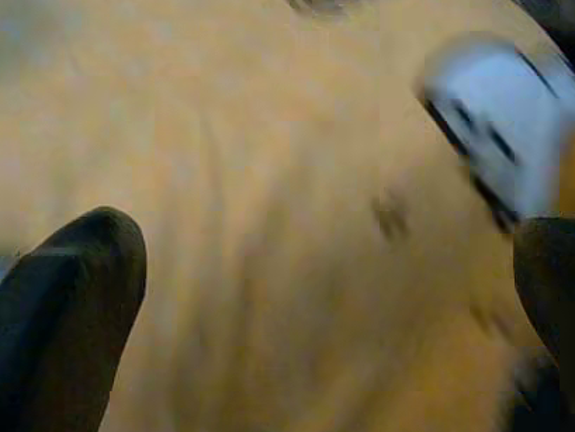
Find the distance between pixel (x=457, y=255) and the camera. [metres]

approx. 0.332 m

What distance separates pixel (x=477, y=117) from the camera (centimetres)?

approx. 32.4 cm

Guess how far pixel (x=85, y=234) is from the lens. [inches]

approx. 3.5 in

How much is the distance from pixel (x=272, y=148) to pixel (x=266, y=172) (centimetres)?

approx. 1.4 cm

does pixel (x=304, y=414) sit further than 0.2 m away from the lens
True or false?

true

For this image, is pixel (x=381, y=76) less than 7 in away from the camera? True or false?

false

